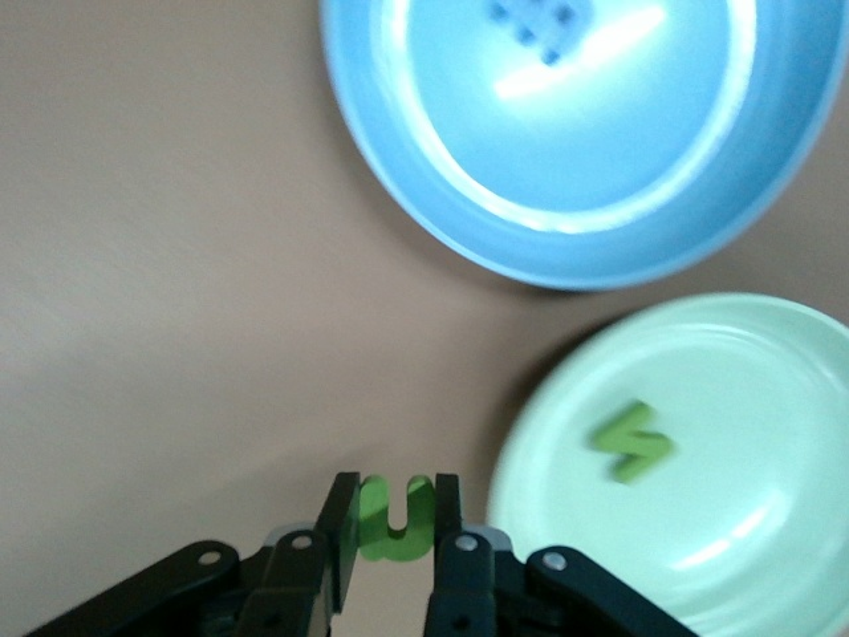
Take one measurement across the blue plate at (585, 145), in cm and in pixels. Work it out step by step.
Real span ≈ 18.7 cm
Edges: (358, 144), (811, 144)
Span in pixels = 811 - 358 = 453 px
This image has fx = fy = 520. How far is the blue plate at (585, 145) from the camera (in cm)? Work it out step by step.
Distance from the camera = focal length * real span / span in pixels = 520 * 18.7 / 453 = 21.5 cm
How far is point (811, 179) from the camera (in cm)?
23.4
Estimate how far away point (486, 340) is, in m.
0.233
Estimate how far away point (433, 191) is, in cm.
20.8
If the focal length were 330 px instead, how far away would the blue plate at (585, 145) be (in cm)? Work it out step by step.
Distance from the camera = focal length * real span / span in pixels = 330 * 18.7 / 453 = 13.6 cm
